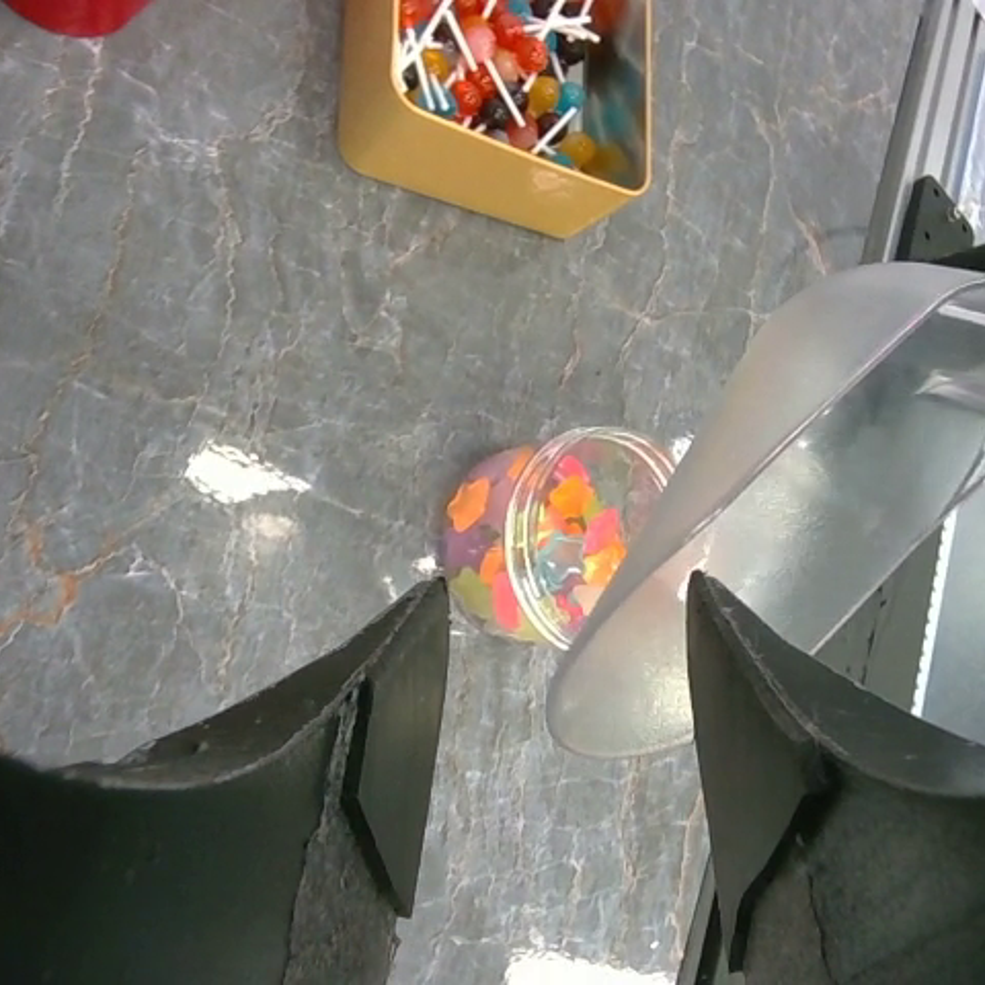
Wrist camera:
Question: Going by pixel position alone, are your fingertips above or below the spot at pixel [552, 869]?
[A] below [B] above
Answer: B

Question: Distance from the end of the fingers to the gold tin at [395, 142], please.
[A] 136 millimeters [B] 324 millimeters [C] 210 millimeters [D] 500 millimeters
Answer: C

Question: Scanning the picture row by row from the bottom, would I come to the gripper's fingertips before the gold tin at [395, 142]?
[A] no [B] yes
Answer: B

